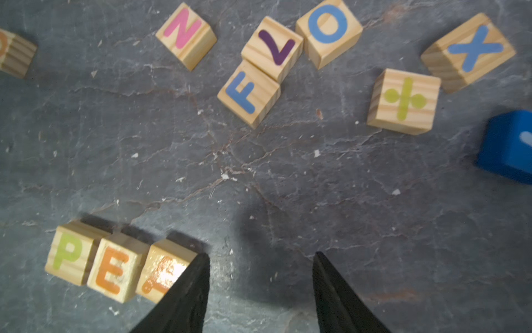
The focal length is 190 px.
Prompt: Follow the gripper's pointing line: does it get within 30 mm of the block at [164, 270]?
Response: No.

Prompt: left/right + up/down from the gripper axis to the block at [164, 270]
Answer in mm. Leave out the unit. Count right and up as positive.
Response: -61, -21

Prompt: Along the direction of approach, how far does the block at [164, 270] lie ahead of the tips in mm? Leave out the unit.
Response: 12

